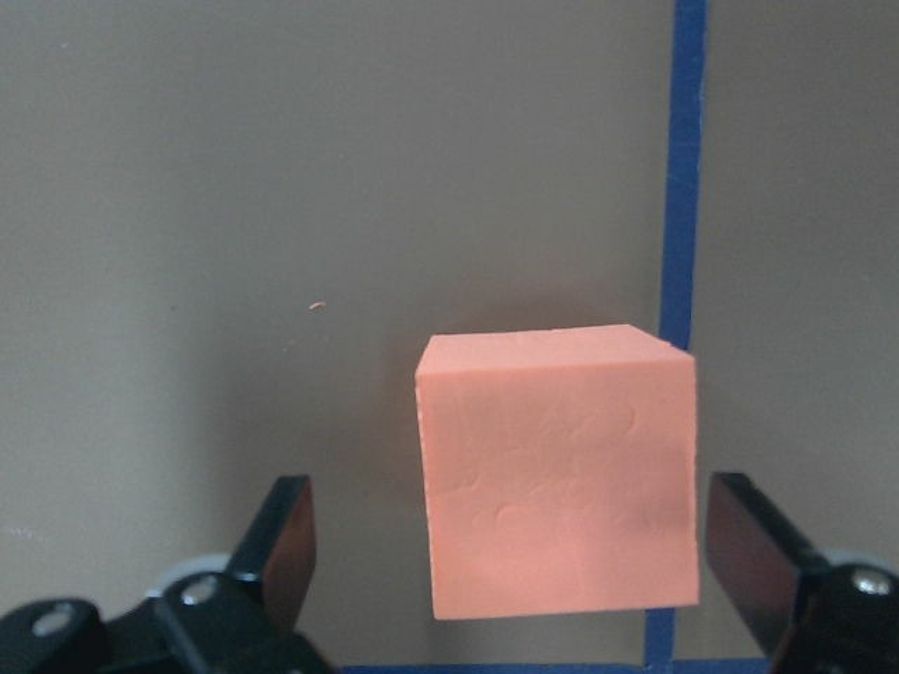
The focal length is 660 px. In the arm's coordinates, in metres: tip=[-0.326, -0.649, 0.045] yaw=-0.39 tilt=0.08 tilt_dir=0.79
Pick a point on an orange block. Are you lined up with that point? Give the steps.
Orange block: at (556, 431)
Spot straight below the gripper: (508, 494)
Offset right in the image ≈ 0.011 m
Offset up in the image ≈ 0.018 m
Image right, in the arm's axes = (cos(yaw), sin(yaw)) = (cos(-0.39), sin(-0.39)) = (0.925, -0.380)
Image up, in the arm's axes = (-sin(yaw), cos(yaw)) = (0.380, 0.925)
Move = offset right × image right + offset up × image up = 0.011 × (0.925, -0.380) + 0.018 × (0.380, 0.925) = (0.017, 0.012) m
Target = tip + move = (-0.326, -0.649) + (0.017, 0.012) = (-0.309, -0.637) m
Length of the move = √(0.017² + 0.012²) = 0.021 m
Lined up (within 0.02 m)? 0.021 ≥ 0.02, so no
